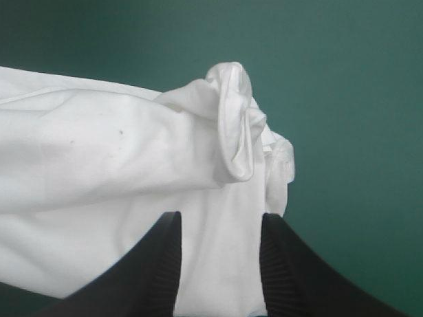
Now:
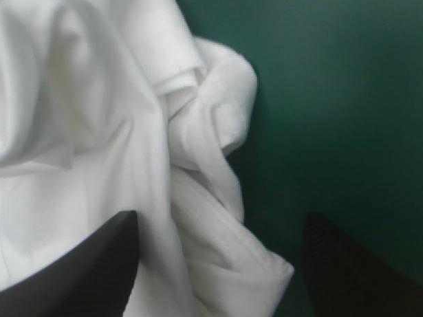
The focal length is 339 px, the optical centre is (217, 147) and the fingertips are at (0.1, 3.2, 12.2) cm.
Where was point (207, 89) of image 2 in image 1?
[279, 154]
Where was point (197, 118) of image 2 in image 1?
[276, 167]
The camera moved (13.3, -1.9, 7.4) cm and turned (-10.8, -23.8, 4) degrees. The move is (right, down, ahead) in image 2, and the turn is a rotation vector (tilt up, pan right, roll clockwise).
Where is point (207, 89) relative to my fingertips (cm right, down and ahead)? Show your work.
In image 1: (279, 154)
Lens distortion: small
With the camera's turn undone = (279, 154) rotated by (10.8, 23.8, -4) degrees = (448, 73)
Shift in x = 448 - 207 = 241 px
Pixels from centre = 448 - 217 = 231 px
Depth = (focal length * move right - pixels from centre * move ahead) / shift = (339 * 13.3 - 231 * 7.4) / 241 = (4508.7 - 1709.4) / 241 = 2799.3 / 241 = 11.6 cm
Right of the camera = (x - centre x) * depth / focal length = (207 - 217) * 11.6 / 339 = -0.3 cm
Down from the camera = (y - centre y) * depth / focal length = (89 - 147) * 11.6 / 339 = -2.0 cm
From the fingertips = (right, down, depth) - fingertips = (-0.3, -2.0, 11.6) - (0.1, 3.2, 12.2) = (-0.4, -5.2, -0.6) cm
Between the fingers? no
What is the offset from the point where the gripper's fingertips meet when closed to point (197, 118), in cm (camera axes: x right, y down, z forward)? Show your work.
In image 1: (276, 167)
Lens distortion: small
With the camera's turn undone = (276, 167) rotated by (10.8, 23.8, -4) degrees = (444, 89)
Shift in x = 444 - 197 = 247 px
Pixels from centre = 444 - 217 = 227 px
Depth = (focal length * move right - pixels from centre * move ahead) / shift = (339 * 13.3 - 227 * 7.4) / 247 = (4508.7 - 1679.8) / 247 = 2828.9 / 247 = 11.5 cm
Right of the camera = (x - centre x) * depth / focal length = (197 - 217) * 11.5 / 339 = -0.7 cm
Down from the camera = (y - centre y) * depth / focal length = (118 - 147) * 11.5 / 339 = -1.0 cm
From the fingertips = (right, down, depth) - fingertips = (-0.7, -1.0, 11.5) - (0.1, 3.2, 12.2) = (-0.8, -4.2, -0.7) cm
Between the fingers? no
